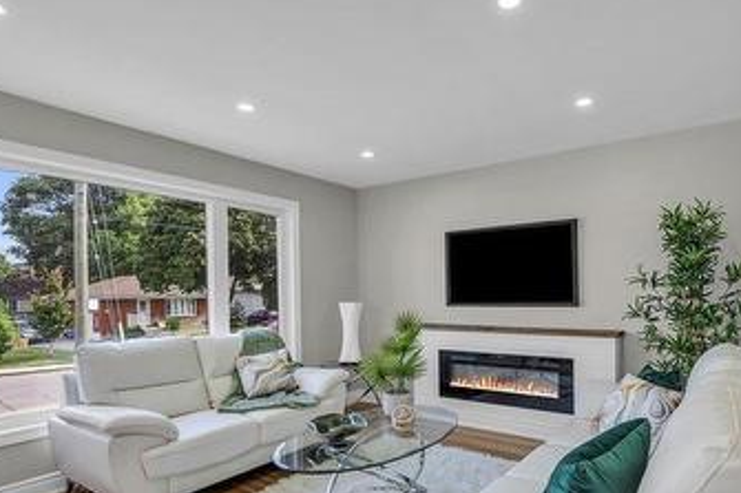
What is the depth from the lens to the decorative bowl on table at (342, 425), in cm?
256.6
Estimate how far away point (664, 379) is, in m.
2.28
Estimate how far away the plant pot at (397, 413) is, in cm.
267.1
